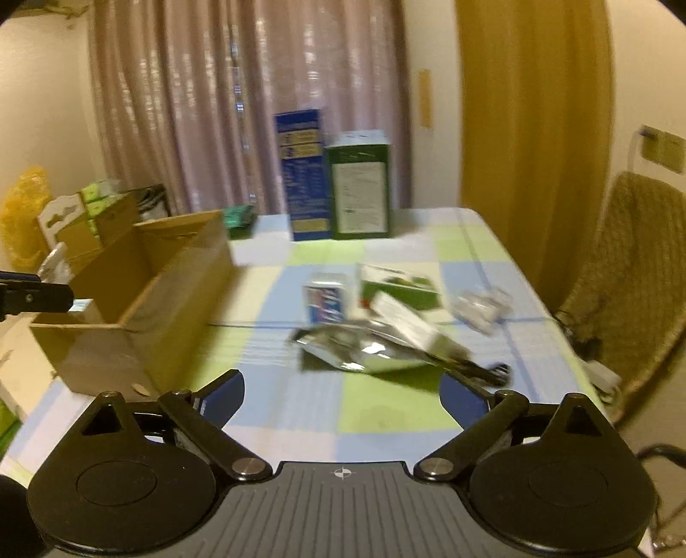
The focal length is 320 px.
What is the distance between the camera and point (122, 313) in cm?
49.5

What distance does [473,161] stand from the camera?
70.4cm

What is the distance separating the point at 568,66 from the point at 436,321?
0.789 m

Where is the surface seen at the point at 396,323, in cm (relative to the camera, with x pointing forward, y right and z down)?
(35.2, 6.0, 2.9)

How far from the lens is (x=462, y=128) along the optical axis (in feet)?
2.165

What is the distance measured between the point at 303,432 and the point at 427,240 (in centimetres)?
47.4

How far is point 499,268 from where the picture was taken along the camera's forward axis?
20.90 inches

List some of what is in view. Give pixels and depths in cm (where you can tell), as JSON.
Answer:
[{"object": "checked tablecloth", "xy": [386, 412], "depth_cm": 31.8}, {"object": "wicker chair", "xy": [635, 275]}, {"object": "long white box", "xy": [407, 322], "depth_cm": 34.1}, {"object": "green packet", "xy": [403, 292]}, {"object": "shiny silver bag", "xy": [356, 350], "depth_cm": 35.9}, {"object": "clear wrapper", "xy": [482, 307]}]

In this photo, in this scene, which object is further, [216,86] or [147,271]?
[216,86]

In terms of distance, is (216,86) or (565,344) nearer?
(565,344)

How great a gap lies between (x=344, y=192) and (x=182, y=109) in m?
1.340

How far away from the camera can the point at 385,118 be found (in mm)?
1325

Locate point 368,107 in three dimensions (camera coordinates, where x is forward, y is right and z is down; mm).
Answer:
(1307, 123, -890)

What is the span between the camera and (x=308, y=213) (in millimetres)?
643

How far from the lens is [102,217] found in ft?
3.238

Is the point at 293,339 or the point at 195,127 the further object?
the point at 195,127

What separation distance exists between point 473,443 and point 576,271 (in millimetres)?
1099

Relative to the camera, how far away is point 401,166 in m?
1.459
